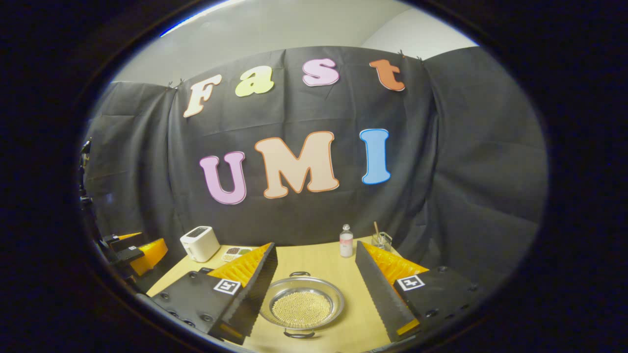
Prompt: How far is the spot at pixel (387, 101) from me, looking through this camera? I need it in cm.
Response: Looks like 67.4 centimetres.

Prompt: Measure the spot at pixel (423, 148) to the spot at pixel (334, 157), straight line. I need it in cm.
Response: Looks like 54.9 centimetres.

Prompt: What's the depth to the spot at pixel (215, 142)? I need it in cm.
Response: Somewhere near 70.6 centimetres.

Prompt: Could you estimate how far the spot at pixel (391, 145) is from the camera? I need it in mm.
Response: Approximately 728 millimetres.

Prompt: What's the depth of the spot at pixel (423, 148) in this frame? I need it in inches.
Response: It's 29.3 inches away.

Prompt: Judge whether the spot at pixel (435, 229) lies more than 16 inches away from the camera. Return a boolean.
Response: true

